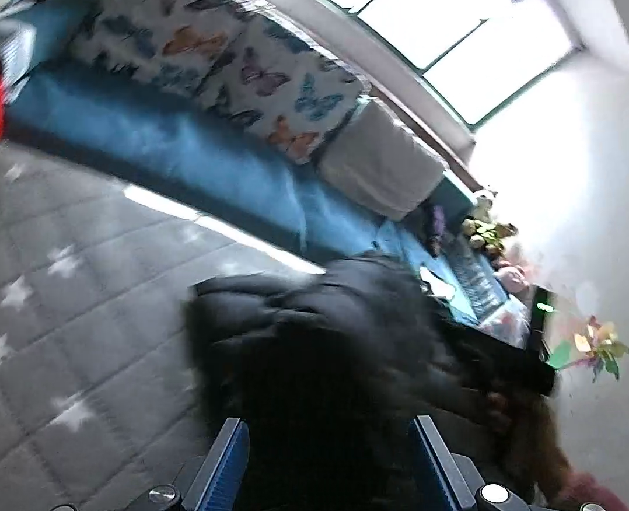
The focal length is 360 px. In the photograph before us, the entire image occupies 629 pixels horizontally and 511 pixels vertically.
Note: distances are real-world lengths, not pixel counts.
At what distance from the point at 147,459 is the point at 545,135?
304.0cm

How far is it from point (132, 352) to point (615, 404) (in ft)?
6.319

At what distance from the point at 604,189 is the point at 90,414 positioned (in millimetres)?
2584

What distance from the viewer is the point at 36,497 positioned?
15.4 centimetres

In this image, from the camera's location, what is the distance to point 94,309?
292 millimetres

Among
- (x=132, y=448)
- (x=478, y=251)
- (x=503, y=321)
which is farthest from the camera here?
(x=478, y=251)

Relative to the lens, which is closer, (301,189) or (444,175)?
(301,189)

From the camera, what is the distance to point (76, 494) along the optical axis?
177mm

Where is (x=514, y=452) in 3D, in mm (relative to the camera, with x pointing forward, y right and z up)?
(361, 262, -241)

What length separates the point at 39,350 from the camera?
0.756 ft

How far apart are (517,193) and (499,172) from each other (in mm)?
301

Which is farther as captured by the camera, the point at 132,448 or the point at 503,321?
the point at 503,321

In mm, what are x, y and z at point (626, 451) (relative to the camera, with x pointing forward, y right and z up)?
(1003, 1456, -800)

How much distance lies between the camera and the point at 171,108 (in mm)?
1427

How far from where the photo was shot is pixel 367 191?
6.610ft

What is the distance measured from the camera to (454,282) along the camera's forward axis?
2.115 m

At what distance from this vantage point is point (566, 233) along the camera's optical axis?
1869 mm
